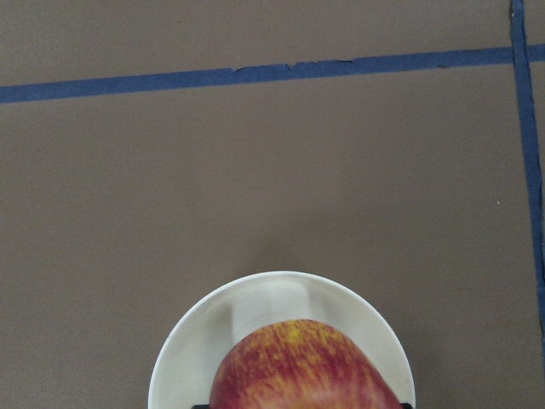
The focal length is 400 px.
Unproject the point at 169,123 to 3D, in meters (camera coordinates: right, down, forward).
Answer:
(-0.061, -0.048, 0.231)

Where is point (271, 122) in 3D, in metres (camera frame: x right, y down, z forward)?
(-0.001, -0.049, 0.231)

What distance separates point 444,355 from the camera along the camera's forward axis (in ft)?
0.750

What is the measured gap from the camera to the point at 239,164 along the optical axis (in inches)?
9.10

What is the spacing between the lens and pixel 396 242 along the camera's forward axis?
0.755 feet

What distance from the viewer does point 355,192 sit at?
231 millimetres

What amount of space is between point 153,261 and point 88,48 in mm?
131

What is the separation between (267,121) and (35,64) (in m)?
0.141

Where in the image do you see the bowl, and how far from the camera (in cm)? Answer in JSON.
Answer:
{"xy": [192, 346], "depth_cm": 21.2}

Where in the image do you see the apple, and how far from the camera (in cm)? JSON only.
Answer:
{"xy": [303, 367], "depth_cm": 15.7}

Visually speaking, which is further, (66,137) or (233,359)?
(66,137)

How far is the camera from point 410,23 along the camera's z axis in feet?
0.761

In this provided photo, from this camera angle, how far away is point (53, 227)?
0.231 meters

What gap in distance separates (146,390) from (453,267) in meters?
0.193

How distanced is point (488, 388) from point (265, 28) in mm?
247

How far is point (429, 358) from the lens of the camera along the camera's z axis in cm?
22.9

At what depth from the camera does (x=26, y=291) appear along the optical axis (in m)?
0.230

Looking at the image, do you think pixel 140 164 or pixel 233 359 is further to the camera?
pixel 140 164
